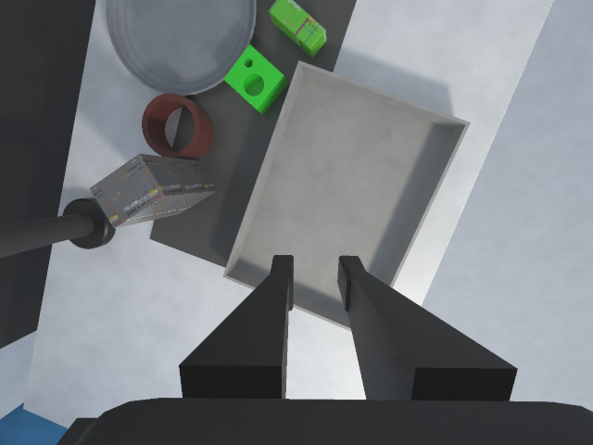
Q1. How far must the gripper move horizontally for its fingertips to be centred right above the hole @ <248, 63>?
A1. 239 millimeters

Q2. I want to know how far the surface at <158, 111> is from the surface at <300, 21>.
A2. 249 millimeters

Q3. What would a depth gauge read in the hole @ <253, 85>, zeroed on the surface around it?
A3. 24 millimeters

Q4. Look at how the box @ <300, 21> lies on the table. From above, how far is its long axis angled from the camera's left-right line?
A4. 42°

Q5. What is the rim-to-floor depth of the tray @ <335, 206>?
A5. 42 millimeters

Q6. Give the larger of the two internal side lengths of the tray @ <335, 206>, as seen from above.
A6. 327 millimeters

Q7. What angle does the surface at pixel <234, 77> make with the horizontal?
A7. 0°

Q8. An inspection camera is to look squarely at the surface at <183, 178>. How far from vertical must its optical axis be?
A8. 90°

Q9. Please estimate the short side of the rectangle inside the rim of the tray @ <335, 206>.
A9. 235 millimeters

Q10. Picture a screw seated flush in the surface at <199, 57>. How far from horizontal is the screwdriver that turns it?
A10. 90°

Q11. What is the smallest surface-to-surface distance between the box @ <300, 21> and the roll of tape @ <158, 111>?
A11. 167 millimeters

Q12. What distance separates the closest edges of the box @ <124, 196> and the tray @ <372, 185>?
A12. 69 millimeters

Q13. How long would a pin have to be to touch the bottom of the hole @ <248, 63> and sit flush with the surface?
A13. 19 millimeters

